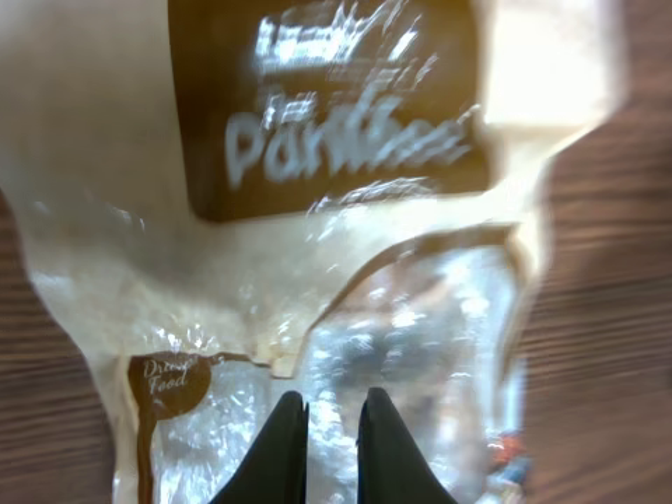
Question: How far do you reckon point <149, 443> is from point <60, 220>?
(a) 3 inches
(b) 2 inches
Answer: (a) 3 inches

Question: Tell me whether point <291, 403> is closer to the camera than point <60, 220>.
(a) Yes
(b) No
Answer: (a) Yes

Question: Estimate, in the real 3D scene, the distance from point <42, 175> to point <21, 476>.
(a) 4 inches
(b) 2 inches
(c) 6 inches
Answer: (a) 4 inches

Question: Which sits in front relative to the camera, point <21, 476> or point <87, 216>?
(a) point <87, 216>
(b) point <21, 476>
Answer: (a) point <87, 216>

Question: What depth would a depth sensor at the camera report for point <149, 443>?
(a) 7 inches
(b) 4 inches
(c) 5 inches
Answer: (c) 5 inches

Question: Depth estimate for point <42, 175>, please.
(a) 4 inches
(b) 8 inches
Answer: (a) 4 inches

